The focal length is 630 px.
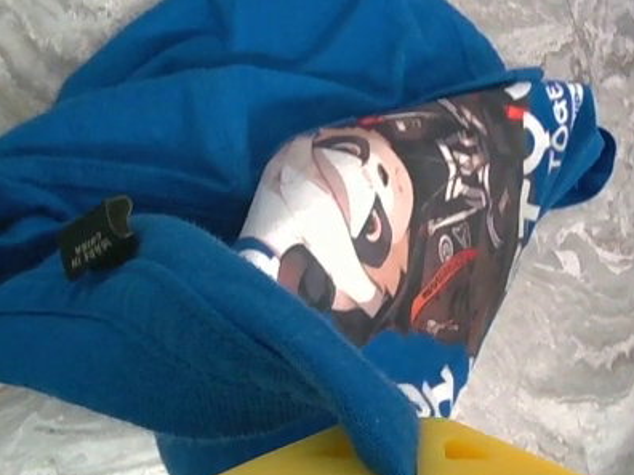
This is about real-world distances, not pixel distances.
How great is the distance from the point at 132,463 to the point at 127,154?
0.12 meters

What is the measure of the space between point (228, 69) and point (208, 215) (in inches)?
2.45

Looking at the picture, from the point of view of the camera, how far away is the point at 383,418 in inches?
2.96

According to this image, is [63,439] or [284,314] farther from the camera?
[63,439]

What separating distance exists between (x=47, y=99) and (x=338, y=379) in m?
0.21

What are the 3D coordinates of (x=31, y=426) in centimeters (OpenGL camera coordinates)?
(-10.0, -6.6, -23.5)

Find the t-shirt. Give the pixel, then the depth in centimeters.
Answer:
(271, 72), 26.3 centimeters

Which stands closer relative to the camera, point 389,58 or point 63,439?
point 63,439

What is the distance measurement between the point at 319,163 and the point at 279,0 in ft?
0.38

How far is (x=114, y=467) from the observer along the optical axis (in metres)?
0.25

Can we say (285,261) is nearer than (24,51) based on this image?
Yes

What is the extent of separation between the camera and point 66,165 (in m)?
0.22

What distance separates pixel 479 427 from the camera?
380 mm

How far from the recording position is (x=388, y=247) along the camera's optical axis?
226 mm

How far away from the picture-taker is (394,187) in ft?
0.76

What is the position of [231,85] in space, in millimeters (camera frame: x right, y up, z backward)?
(-33, 60, -249)

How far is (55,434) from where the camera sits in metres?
0.24

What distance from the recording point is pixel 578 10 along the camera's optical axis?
20.12 inches
